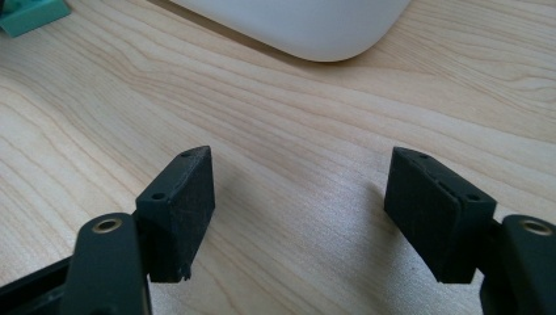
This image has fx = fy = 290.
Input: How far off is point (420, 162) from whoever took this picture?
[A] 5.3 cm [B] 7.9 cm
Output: B
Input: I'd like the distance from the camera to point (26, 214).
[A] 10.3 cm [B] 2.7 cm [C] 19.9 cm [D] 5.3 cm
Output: A
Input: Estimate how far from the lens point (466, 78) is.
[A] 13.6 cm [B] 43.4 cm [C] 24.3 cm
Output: A
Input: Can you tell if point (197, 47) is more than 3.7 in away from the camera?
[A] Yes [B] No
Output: A
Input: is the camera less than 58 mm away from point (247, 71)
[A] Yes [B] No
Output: B
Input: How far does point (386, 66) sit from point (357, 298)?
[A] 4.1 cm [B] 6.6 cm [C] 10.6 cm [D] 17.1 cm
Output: C
